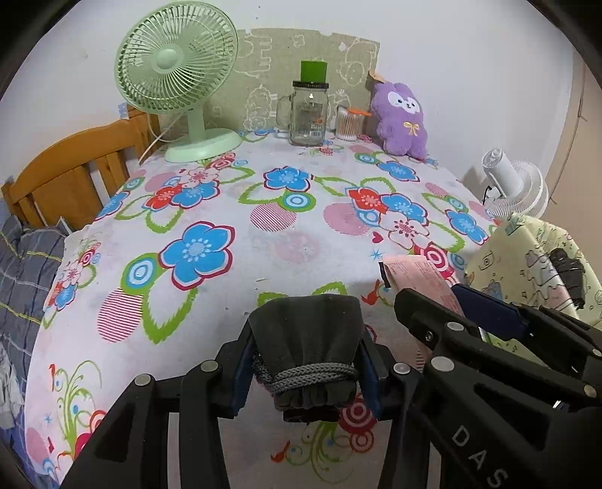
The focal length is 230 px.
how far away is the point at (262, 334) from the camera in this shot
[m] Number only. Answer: 0.095
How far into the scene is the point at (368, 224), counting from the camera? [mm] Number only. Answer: 268
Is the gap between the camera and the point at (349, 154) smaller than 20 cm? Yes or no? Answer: no
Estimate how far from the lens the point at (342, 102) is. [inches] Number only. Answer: 19.3
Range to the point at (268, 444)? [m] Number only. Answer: 0.114
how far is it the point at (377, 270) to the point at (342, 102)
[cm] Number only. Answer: 50.5
